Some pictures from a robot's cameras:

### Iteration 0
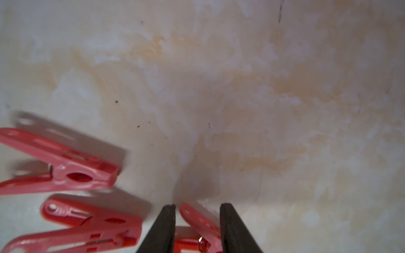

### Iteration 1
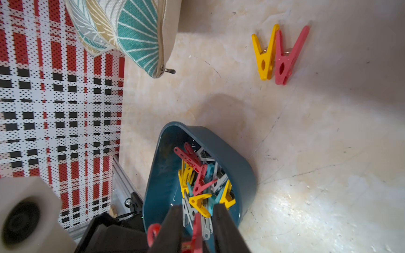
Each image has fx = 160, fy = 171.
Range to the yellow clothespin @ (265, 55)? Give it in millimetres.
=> about 185 millimeters
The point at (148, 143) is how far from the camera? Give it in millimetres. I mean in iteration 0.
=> about 96 millimeters
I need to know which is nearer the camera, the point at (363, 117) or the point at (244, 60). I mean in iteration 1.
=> the point at (363, 117)
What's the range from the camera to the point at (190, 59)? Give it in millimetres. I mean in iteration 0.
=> about 95 millimeters
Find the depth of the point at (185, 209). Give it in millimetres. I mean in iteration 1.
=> about 294 millimeters
